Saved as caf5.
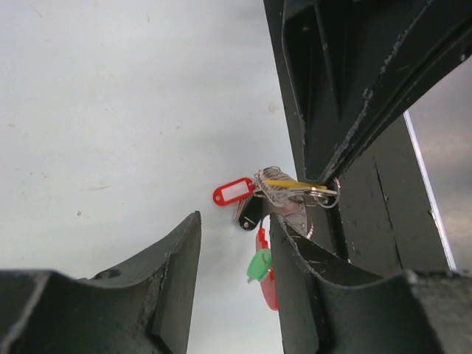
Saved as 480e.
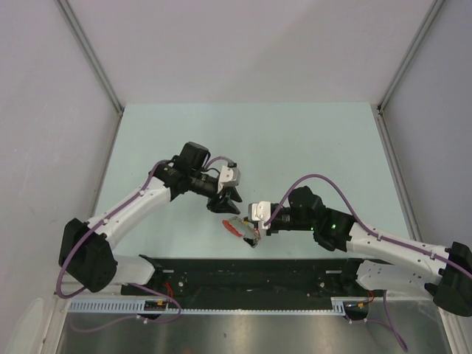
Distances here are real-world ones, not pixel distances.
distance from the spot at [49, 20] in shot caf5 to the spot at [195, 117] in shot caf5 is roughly 229 mm
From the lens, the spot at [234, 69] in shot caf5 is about 374 mm away.
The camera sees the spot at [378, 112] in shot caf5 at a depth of 106 mm.
